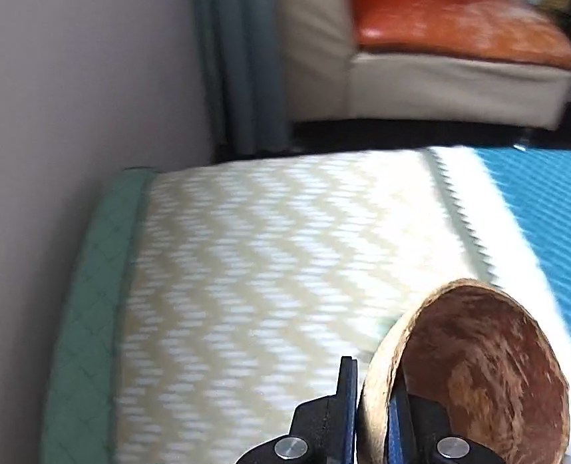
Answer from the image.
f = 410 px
camera depth of the cream sofa at <409, 60>	36.0 inches.
viewer distance to point <35, 259>	13.8 inches.
point <128, 427> observed depth	9.7 inches.
point <123, 286> camera range	12.8 inches.
